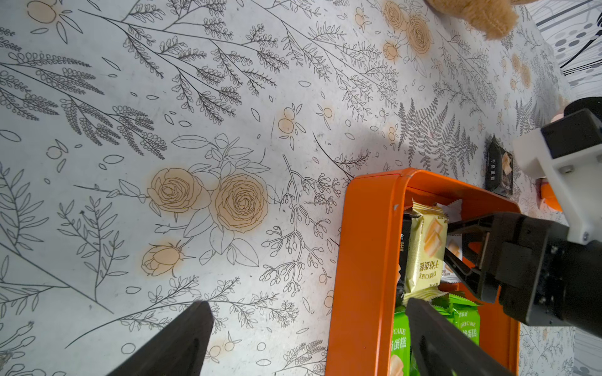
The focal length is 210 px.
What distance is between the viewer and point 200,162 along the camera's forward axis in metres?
0.14

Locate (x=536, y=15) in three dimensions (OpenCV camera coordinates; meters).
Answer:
(0.438, -0.307, 0.398)

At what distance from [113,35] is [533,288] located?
11.87 inches

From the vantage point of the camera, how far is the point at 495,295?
0.17 metres

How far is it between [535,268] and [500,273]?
2.1cm

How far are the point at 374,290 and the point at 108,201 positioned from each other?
0.17 m

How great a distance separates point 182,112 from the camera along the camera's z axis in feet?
0.45

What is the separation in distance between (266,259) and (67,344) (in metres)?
0.11

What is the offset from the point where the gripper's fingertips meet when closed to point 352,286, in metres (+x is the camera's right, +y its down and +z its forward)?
(0.038, 0.022, 0.073)

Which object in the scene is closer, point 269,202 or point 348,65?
point 269,202

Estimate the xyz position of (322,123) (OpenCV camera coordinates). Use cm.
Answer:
(1.6, -5.4, 18.5)

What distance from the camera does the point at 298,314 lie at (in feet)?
0.56

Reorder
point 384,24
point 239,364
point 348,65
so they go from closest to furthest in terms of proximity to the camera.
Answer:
point 239,364 < point 348,65 < point 384,24

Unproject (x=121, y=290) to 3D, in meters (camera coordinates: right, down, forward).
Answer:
(-0.104, 0.054, 0.120)

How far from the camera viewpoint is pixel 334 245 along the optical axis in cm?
18.7

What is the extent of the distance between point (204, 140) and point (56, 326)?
119 millimetres

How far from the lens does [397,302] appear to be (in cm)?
18.0

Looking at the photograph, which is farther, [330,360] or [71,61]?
[330,360]

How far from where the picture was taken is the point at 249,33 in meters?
0.16

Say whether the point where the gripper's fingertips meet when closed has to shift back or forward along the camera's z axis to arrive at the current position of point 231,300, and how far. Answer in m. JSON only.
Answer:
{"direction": "forward", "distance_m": 0.052}

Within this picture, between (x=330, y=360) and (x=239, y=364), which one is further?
(x=330, y=360)

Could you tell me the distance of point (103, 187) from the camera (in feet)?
0.39

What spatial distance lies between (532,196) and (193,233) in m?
0.54

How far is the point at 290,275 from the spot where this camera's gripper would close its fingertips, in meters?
0.07

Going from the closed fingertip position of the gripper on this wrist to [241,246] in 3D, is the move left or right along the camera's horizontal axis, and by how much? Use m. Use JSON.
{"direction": "left", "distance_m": 0.045}

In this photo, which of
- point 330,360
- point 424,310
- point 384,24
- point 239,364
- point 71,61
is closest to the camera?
point 424,310

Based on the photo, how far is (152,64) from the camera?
130 mm
